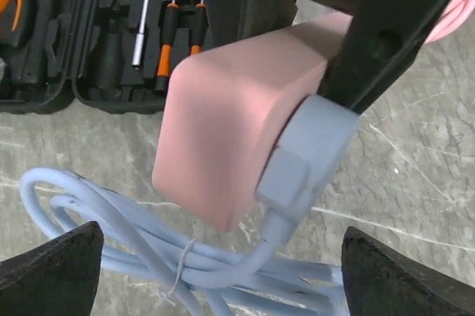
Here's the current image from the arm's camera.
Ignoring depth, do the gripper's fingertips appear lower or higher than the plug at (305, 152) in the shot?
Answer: Lower.
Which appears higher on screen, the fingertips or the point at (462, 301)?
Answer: The fingertips.
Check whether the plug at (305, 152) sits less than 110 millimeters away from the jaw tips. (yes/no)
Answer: Yes.
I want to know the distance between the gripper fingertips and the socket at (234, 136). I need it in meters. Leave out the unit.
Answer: 0.06
